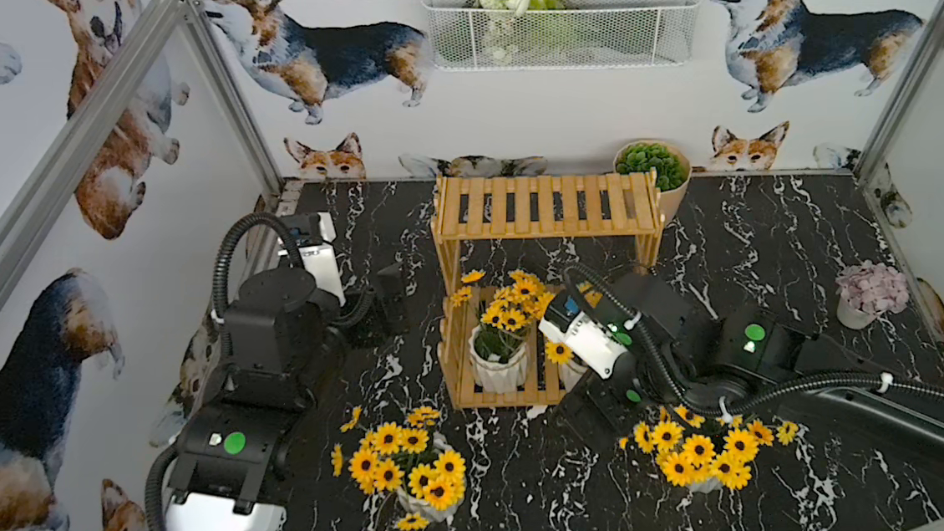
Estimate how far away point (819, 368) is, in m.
0.481
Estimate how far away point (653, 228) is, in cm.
79.9
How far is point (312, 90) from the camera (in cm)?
111.5
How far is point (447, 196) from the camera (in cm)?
83.3
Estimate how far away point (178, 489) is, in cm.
43.6
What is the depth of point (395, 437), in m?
0.749
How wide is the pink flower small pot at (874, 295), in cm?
9.9
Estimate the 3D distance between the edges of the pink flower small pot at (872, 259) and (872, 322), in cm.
9.8
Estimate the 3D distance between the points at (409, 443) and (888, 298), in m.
0.725
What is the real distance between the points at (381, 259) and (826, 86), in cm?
86.4
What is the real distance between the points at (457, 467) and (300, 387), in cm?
28.6
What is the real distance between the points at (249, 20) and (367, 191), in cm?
37.0
